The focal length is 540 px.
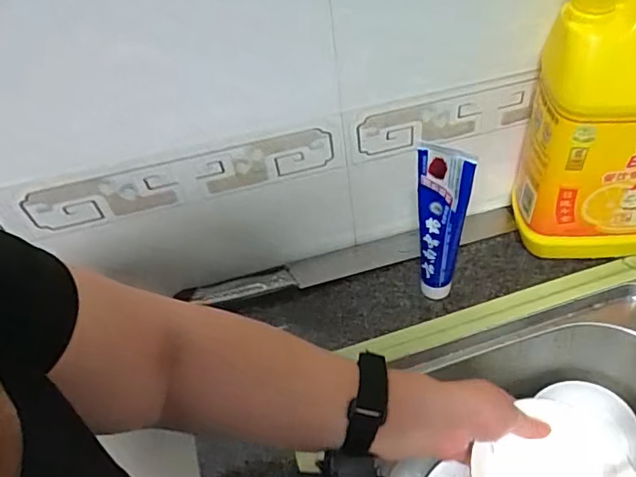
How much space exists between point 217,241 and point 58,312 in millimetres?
299

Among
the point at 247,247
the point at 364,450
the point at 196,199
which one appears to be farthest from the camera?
the point at 247,247

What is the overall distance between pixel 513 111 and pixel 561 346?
0.258 m

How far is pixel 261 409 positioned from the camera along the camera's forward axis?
354mm

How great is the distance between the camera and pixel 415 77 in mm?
503

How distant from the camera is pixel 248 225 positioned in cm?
57.2

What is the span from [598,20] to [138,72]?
36.4cm

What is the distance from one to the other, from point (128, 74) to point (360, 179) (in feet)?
0.741

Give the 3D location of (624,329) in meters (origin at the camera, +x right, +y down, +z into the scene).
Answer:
(0.323, 0.095, 0.529)

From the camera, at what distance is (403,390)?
1.240 feet

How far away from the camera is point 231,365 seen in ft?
1.140

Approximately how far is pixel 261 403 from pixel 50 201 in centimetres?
27.3

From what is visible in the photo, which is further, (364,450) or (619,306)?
(619,306)

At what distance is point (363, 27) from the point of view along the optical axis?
0.437m

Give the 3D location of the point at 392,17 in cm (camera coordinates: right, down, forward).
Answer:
(5.7, -16.0, 41.5)

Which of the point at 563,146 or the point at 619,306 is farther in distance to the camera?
the point at 619,306

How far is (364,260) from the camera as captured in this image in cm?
60.9

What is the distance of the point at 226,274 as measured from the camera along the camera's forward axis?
1.960 ft

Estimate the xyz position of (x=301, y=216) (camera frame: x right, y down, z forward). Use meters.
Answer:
(-0.015, -0.020, 0.581)

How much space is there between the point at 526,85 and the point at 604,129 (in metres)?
0.108

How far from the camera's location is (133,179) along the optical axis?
0.500 m

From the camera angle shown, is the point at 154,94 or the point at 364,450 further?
the point at 154,94

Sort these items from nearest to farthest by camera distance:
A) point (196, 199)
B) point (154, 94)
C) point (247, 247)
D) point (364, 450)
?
point (364, 450)
point (154, 94)
point (196, 199)
point (247, 247)
